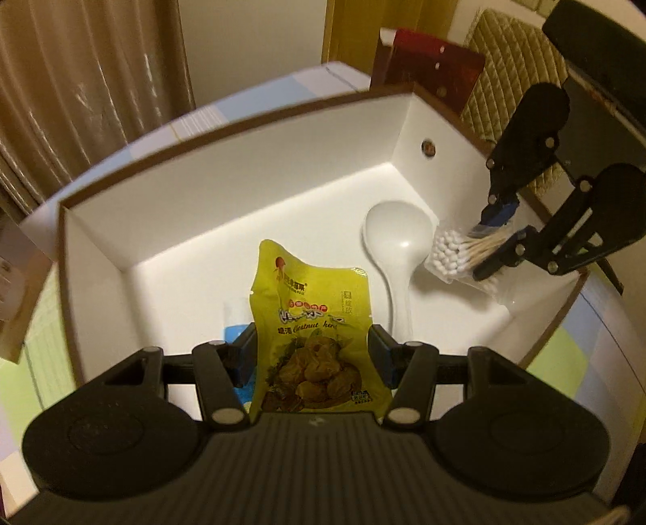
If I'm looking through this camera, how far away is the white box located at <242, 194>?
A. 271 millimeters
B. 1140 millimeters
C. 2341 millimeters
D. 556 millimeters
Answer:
A. 271 millimeters
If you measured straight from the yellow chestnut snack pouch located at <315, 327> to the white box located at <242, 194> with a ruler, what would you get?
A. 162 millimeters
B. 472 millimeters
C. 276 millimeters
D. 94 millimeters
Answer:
A. 162 millimeters
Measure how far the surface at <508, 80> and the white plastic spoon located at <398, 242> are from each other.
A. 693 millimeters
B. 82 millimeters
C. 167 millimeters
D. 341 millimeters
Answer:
A. 693 millimeters
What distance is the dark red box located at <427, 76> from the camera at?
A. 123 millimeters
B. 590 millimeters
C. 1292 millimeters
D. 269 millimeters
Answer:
D. 269 millimeters
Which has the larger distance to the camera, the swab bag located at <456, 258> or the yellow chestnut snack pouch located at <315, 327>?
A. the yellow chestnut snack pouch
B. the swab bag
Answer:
B. the swab bag
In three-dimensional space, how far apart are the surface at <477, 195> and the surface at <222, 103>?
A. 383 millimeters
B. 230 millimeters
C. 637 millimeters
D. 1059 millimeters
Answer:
A. 383 millimeters
